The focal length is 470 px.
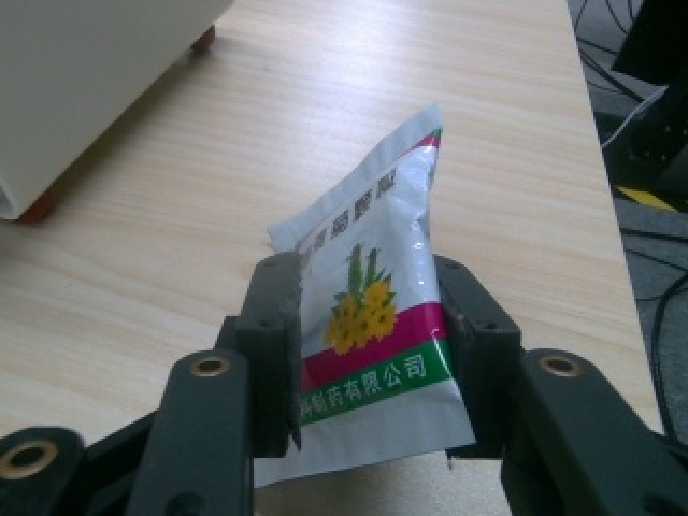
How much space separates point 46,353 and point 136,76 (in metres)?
0.101

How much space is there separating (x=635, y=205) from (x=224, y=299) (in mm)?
1244

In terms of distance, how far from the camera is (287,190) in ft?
0.569

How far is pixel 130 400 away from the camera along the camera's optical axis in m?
0.120

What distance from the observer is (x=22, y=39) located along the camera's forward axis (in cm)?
11.2

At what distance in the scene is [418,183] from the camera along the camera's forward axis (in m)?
0.086

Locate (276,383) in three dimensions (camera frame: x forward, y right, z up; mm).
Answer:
(74, -11, -20)

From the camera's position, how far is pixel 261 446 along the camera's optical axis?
0.076m

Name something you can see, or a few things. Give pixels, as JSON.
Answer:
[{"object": "small packet", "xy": [373, 312]}]

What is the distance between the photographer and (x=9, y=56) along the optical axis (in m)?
0.111

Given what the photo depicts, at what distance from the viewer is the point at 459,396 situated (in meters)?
0.069

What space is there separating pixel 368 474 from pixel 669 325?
41.19 inches

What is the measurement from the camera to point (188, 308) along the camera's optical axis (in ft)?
0.454

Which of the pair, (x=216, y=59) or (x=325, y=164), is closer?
(x=325, y=164)

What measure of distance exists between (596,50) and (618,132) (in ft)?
1.491

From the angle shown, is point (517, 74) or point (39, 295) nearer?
point (39, 295)

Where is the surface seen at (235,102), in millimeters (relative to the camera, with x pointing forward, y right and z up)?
(202, -48, 69)
